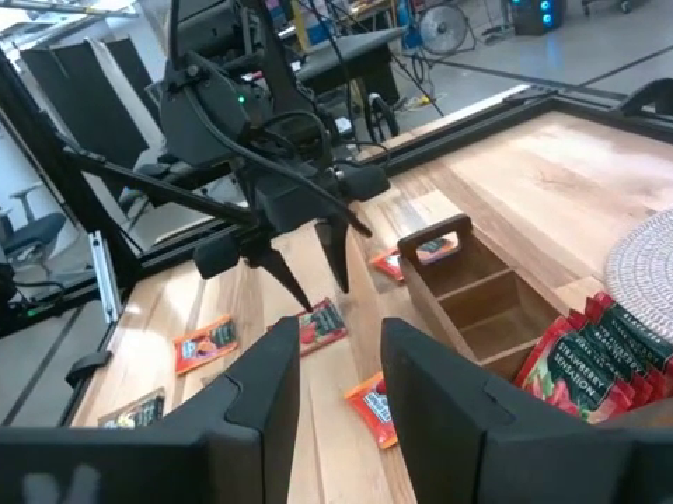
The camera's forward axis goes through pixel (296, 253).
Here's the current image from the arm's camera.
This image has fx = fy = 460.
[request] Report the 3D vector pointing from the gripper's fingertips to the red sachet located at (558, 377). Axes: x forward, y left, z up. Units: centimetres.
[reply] [14.3, -13.6, -5.0]
